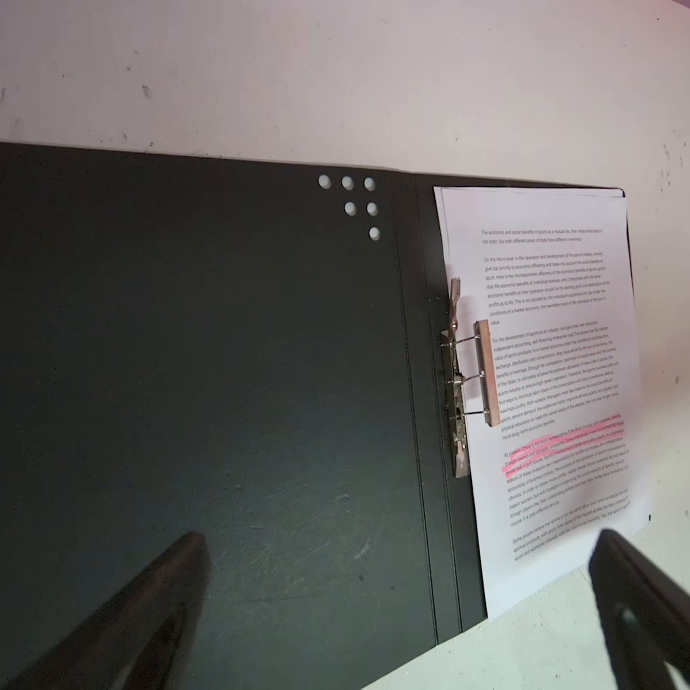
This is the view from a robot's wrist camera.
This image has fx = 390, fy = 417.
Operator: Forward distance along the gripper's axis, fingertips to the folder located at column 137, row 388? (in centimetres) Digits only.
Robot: 10.1
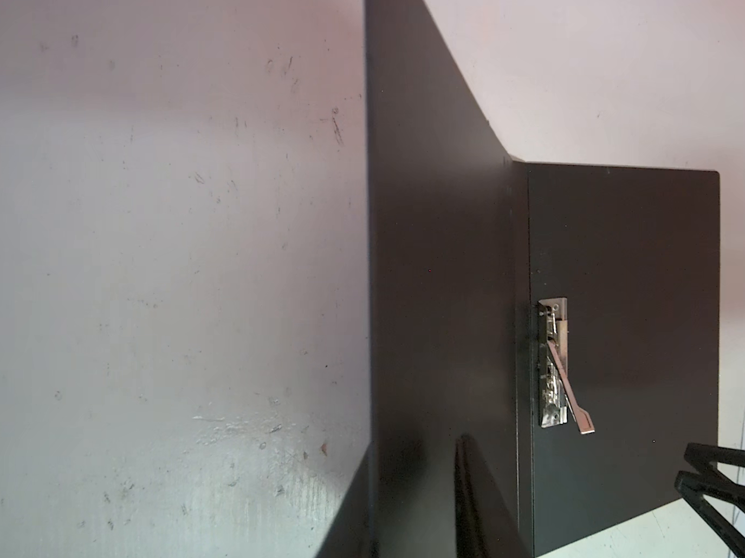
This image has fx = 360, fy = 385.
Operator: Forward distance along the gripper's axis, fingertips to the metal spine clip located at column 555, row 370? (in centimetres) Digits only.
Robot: 16.8
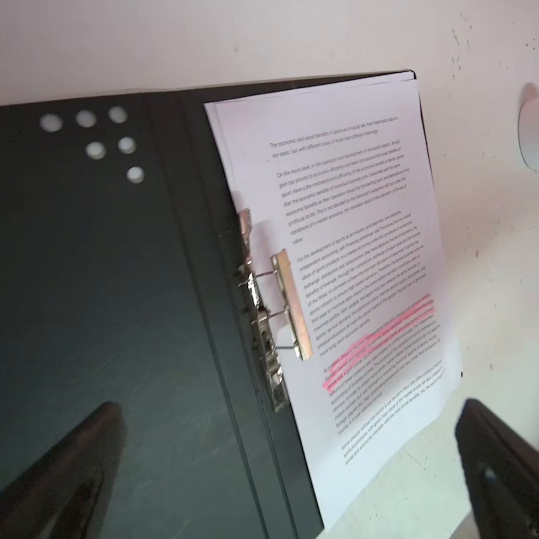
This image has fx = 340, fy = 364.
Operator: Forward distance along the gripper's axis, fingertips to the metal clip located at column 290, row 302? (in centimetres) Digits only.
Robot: 12.6
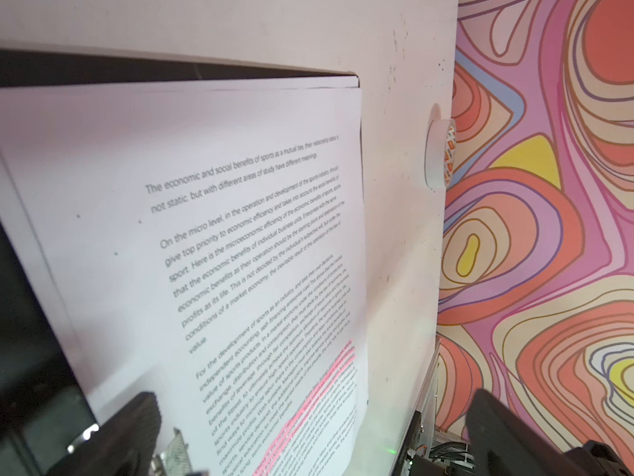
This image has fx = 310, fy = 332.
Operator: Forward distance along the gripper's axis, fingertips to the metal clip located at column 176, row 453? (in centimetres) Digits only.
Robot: 1.8
